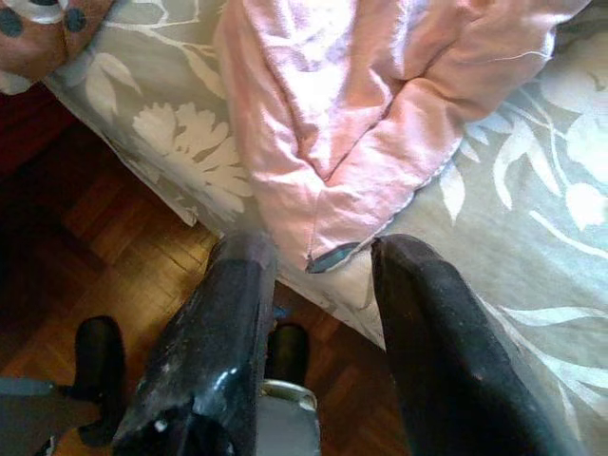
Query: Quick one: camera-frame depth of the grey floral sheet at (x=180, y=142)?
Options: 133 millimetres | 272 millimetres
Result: 272 millimetres
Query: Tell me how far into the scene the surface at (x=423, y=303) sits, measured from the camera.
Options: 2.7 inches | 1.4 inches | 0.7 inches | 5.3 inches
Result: 2.7 inches
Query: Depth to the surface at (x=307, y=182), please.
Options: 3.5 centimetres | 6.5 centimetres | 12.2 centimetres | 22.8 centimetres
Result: 22.8 centimetres
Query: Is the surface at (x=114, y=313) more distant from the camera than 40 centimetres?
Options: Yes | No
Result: Yes
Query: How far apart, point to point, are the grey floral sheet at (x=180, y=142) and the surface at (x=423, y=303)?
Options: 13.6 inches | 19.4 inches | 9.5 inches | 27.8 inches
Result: 9.5 inches
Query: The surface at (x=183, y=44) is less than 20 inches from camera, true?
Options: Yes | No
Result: Yes
